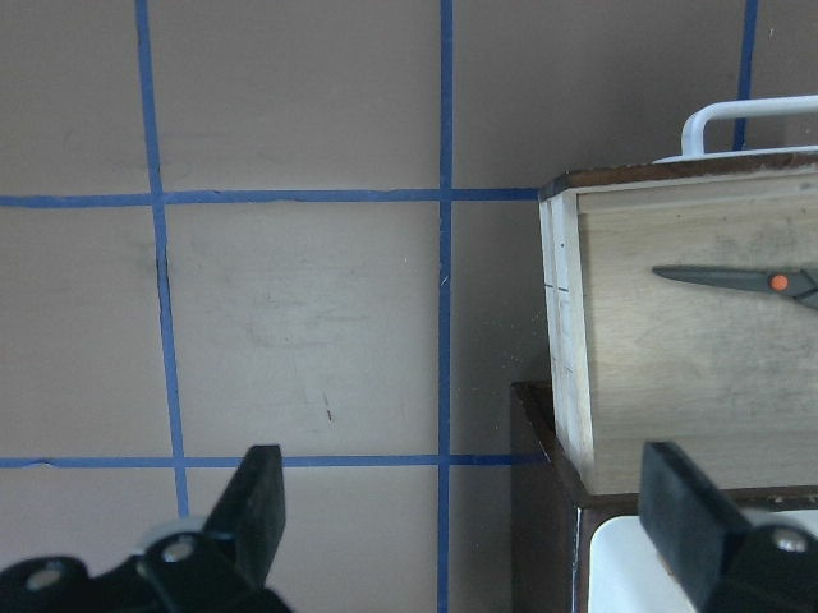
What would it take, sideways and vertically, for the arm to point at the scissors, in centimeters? Right: 22.7 cm, then up: 0.5 cm.
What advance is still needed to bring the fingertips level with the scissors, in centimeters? 23.7 cm.
